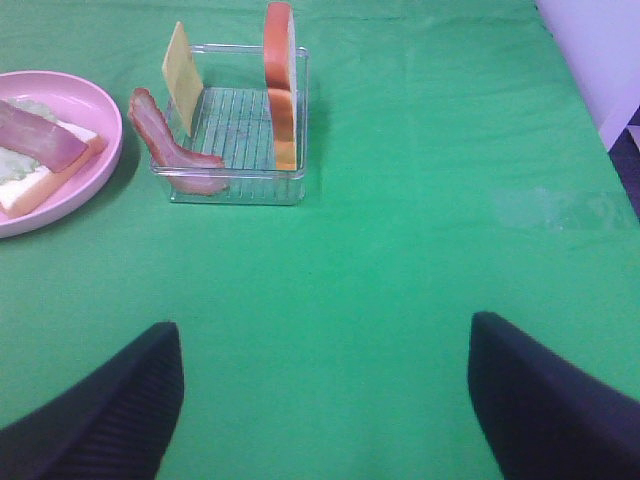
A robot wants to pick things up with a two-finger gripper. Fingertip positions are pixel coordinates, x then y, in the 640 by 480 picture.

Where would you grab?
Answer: [[213, 149], [213, 201]]

